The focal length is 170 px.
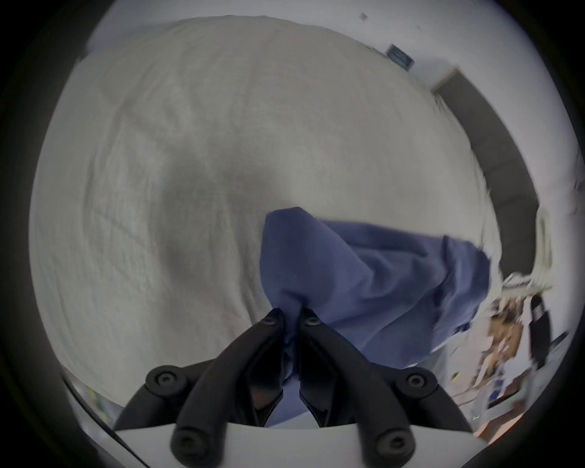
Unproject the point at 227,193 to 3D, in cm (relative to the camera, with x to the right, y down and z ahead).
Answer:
(-4.8, -3.0, 11.9)

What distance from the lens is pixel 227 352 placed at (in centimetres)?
6.1

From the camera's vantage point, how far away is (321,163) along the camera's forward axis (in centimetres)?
15.0

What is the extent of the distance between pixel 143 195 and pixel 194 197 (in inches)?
1.81

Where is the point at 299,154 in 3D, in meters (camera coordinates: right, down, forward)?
(0.005, -0.072, 0.144)

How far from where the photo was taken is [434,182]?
23.2 cm

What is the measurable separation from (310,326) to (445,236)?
0.280 m

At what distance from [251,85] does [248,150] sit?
0.099m

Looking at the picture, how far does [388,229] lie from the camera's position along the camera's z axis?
0.166 m

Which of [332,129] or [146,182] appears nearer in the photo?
[146,182]

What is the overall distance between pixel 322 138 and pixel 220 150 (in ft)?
0.331

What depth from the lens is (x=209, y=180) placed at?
11.5cm

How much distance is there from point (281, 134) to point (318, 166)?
0.046 m

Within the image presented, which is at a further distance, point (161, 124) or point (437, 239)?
point (437, 239)

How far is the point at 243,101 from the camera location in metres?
0.136

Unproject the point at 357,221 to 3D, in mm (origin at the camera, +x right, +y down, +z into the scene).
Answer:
(60, -12, 154)

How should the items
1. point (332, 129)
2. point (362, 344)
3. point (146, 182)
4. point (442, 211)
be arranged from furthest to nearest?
point (442, 211) > point (332, 129) > point (362, 344) > point (146, 182)

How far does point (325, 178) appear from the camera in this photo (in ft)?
0.490

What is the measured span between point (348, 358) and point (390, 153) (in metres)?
0.238

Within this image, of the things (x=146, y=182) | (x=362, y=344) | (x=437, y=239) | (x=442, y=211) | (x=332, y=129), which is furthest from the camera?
(x=442, y=211)

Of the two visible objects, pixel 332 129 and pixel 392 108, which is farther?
pixel 392 108

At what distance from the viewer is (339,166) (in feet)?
0.517

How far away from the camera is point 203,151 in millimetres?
116
